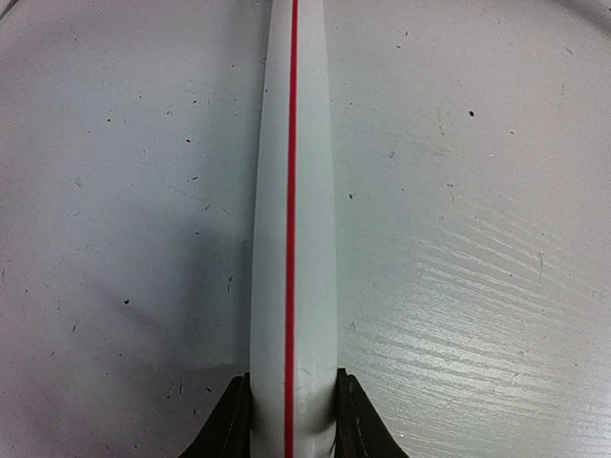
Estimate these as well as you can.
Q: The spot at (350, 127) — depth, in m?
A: 0.123 m
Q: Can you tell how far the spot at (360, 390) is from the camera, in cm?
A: 8.3 cm
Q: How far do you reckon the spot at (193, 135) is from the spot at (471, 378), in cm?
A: 14.2 cm
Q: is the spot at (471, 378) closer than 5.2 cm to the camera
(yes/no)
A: No
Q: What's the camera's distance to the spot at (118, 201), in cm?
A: 12.3 cm
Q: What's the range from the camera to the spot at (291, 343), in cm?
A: 9.0 cm
